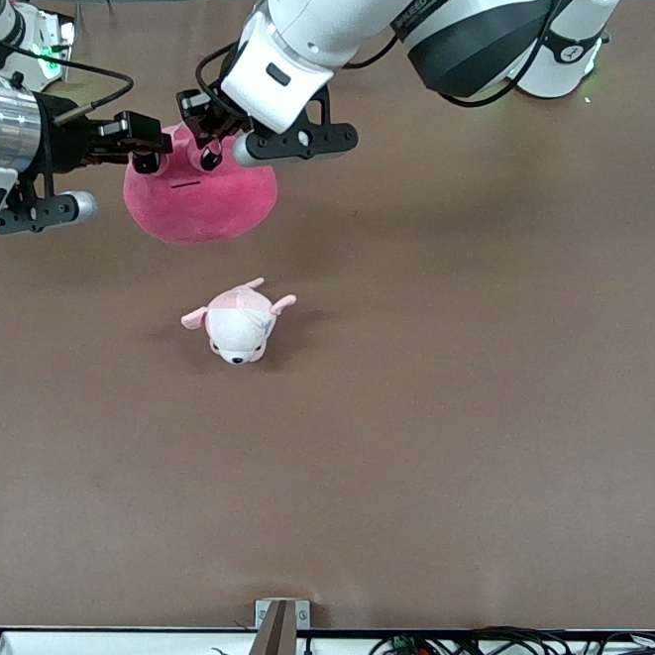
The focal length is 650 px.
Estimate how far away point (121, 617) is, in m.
0.967
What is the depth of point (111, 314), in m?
1.139
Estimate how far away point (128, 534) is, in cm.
100.9
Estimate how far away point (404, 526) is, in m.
1.005
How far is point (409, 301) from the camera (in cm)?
113.4
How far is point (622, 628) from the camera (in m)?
0.955
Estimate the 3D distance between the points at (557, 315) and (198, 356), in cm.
61.8
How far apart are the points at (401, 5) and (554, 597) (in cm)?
88.4
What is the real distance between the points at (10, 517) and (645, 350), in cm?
106.8
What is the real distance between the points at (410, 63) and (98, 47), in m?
0.639
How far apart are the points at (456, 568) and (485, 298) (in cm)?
44.2
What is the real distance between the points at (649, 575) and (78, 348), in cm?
96.5
